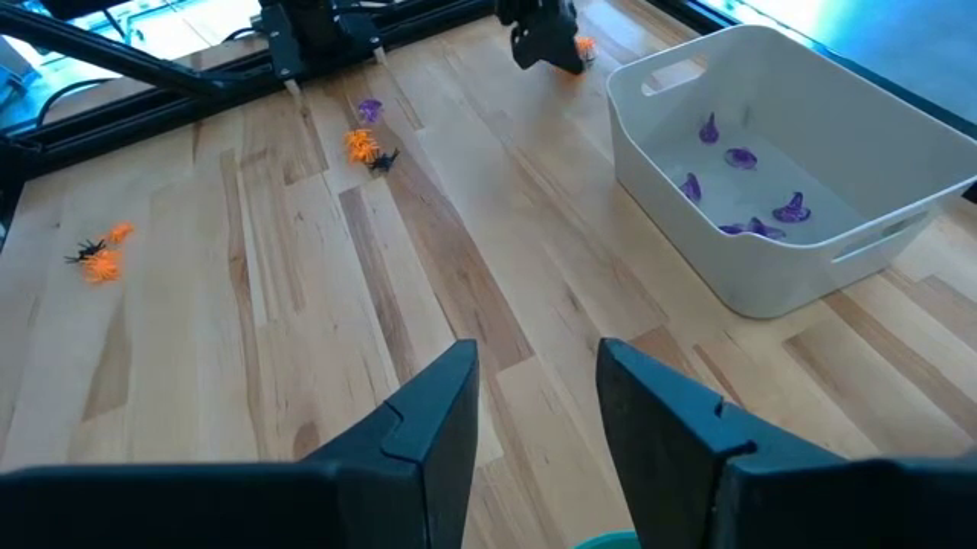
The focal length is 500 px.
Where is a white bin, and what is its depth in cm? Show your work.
Location: (846, 145)
Edges: (679, 45), (889, 263)
Size in pixels = sqrt((889 - 679)**2 + (263 - 45)**2) = 303 px
Real size ~ 20.4 cm
Distance from the camera = focal length * real size / size in pixels = 500 * 20.4 / 303 = 33.7 cm
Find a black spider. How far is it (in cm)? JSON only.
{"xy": [89, 249], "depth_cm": 44.9}
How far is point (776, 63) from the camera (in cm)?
36.6
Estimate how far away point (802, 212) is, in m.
0.351
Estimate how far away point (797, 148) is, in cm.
37.5
